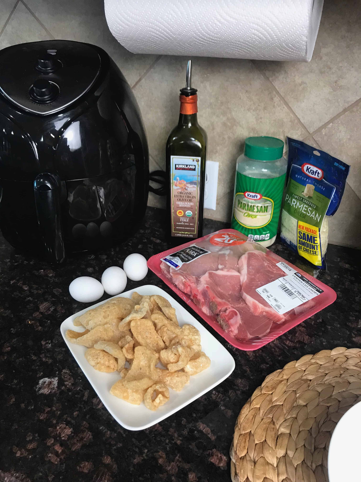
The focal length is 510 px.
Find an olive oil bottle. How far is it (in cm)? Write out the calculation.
Pixel: (186, 170)
Opposite edges: (183, 242), (190, 60)
Apparent size = sqrt((190 - 183)**2 + (242 - 60)**2) = 182 px
Physical size ~ 32.6 cm
Depth = focal length * physical size / apparent size = 510 * 32.6 / 182 = 91.4 cm
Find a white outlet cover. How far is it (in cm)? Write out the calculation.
Pixel: (211, 184)
Opposite edges: (210, 208), (212, 160)
Apparent size = sqrt((212 - 210)**2 + (208 - 160)**2) = 48 px
Physical size ~ 9.9 cm
Depth = focal length * physical size / apparent size = 510 * 9.9 / 48 = 105.2 cm
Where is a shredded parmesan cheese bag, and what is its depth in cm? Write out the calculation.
Pixel: (310, 200)
Opposite edges: (306, 259), (314, 149)
Apparent size = sqrt((314 - 306)**2 + (259 - 149)**2) = 110 px
Physical size ~ 19.6 cm
Depth = focal length * physical size / apparent size = 510 * 19.6 / 110 = 90.9 cm
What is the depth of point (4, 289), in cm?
88.8
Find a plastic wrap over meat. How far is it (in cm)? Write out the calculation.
Pixel: (237, 287)
Opposite edges: (152, 256), (312, 314)
Apparent size = sqrt((312 - 152)**2 + (314 - 256)**2) = 170 px
Physical size ~ 28.6 cm
Depth = focal length * physical size / apparent size = 510 * 28.6 / 170 = 85.8 cm
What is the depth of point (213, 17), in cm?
73.6
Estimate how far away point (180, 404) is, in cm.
68.9
